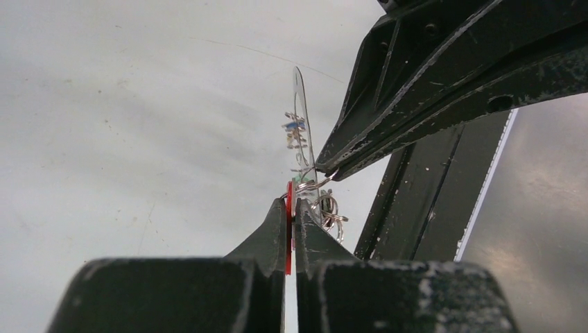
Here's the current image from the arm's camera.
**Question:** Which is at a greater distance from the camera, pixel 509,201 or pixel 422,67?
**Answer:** Measured from the camera, the farther of pixel 509,201 and pixel 422,67 is pixel 509,201.

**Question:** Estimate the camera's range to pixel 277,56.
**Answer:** In camera coordinates, pixel 277,56 has a depth of 46.1 cm.

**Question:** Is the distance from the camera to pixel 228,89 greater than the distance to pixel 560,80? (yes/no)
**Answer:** Yes

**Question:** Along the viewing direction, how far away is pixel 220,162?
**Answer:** Looking through the camera, pixel 220,162 is about 45.6 cm away.

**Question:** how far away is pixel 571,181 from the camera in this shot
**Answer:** The depth of pixel 571,181 is 45.4 cm.

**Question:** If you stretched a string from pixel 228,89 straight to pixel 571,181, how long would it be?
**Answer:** Measured in 3D, the distance from pixel 228,89 to pixel 571,181 is 54.6 cm.

